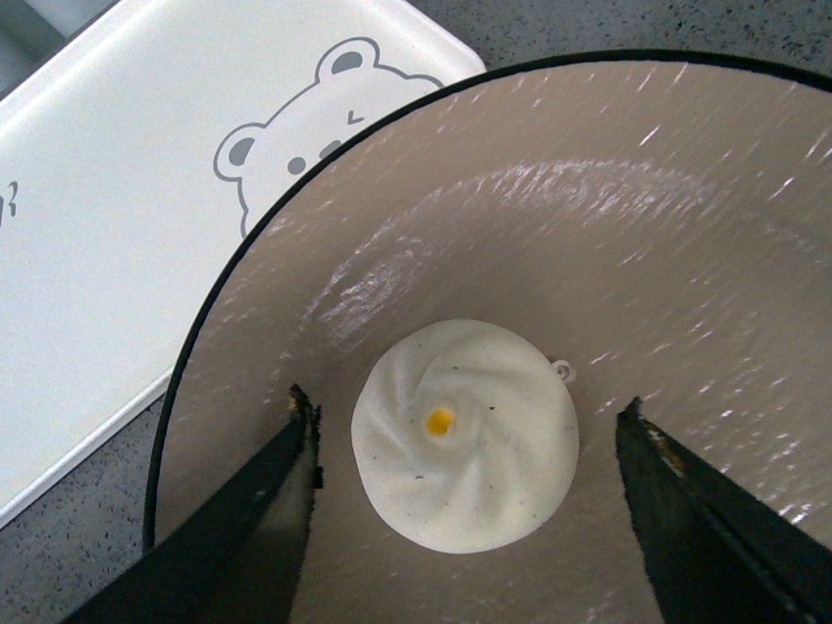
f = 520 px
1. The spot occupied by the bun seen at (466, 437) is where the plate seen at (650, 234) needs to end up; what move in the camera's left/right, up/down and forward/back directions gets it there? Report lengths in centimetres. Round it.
left 6, down 5 and back 3
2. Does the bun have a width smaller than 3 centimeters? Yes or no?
no
